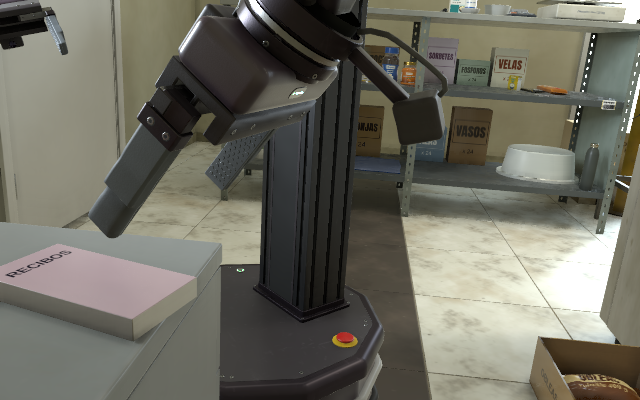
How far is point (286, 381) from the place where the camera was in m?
0.884

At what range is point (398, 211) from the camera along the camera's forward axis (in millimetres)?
2707

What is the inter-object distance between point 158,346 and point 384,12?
2.223 m

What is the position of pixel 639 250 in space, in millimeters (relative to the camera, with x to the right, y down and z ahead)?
(847, 134, 1429)

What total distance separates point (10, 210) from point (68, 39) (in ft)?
2.377

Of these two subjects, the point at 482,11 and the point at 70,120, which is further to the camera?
the point at 482,11

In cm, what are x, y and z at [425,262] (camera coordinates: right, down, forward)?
(40.9, 24.2, 208.8)

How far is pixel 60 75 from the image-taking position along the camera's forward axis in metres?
2.076

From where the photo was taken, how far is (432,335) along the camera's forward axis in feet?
5.125

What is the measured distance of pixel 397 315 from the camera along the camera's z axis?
1.664 meters

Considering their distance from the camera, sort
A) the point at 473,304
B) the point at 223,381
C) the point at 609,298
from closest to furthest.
the point at 223,381
the point at 609,298
the point at 473,304

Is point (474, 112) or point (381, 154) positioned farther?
point (381, 154)

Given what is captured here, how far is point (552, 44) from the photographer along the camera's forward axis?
3.692 meters

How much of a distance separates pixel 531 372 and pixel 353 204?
4.972 feet

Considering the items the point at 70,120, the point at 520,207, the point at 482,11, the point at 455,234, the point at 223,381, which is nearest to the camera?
the point at 223,381

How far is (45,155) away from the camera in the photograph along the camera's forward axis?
2024mm

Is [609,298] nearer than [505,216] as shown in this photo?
Yes

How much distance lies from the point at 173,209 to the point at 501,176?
1616 mm

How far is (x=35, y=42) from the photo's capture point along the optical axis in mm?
1905

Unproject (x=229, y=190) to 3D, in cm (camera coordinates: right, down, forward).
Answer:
(-48.3, -5.1, 287.8)

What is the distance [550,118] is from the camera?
3.828 m

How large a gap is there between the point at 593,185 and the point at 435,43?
1.058m

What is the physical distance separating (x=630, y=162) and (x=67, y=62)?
2.748m
